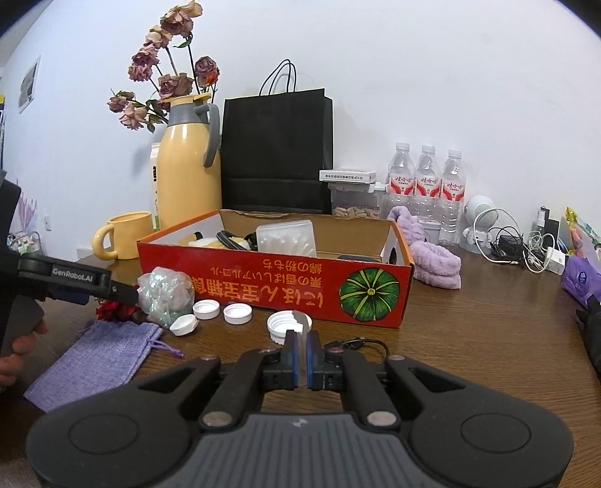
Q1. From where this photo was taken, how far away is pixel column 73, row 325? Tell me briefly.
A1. The depth is 0.248 metres.

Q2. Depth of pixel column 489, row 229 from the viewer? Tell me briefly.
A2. Depth: 0.541 metres.

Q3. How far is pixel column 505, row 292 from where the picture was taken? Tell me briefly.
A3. 0.357 metres, roughly.

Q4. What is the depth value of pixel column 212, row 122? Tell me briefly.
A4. Its depth is about 0.436 metres.

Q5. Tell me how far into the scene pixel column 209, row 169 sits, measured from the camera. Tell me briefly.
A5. About 0.496 metres from the camera.

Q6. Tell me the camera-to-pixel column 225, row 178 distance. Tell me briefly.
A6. That's 0.619 metres.

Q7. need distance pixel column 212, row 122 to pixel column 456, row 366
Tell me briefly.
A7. Somewhere around 0.515 metres.

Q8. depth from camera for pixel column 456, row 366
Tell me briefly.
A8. 0.215 metres.

